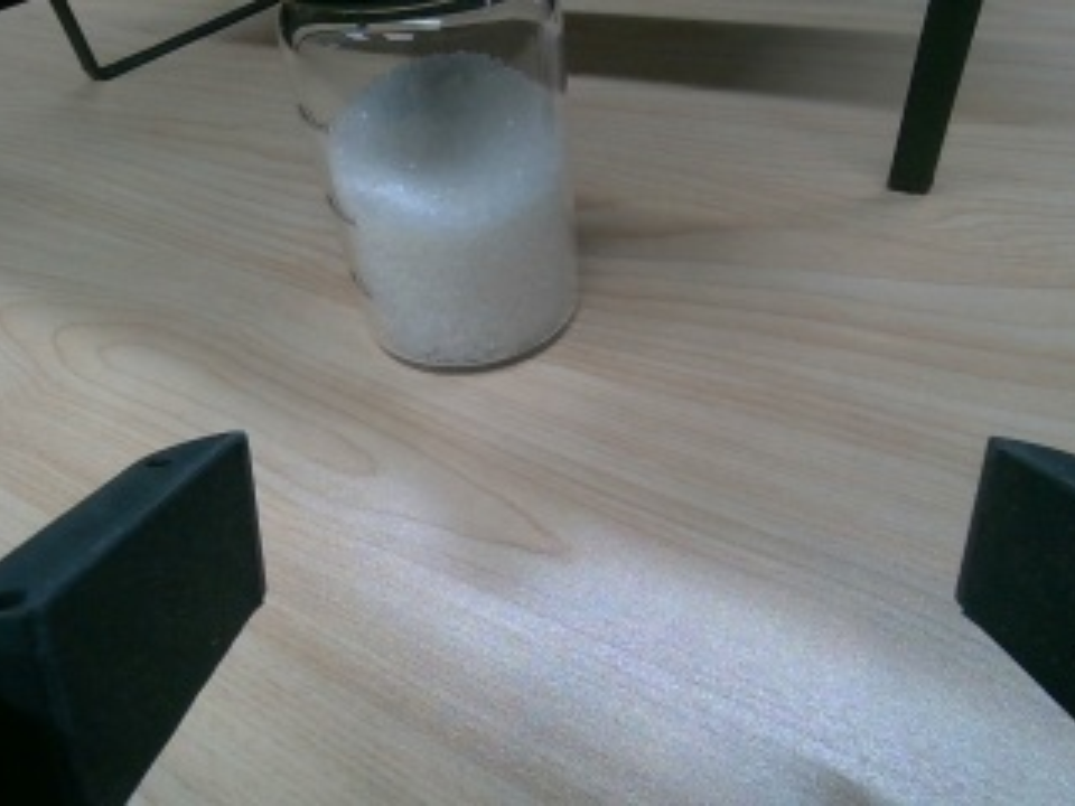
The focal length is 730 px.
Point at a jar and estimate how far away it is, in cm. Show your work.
Position in the image: (455, 203)
Opposite edges: (330, 189), (564, 174)
Span in pixels = √((564 − 330)² + (189 − 174)²) = 234 px
Real span ≈ 6.7 cm
Depth = focal length × real span ÷ span in pixels = 730 × 6.7 ÷ 234 = 20.9 cm
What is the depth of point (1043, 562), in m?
0.080
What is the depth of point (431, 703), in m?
0.159
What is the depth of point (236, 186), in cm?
34.5
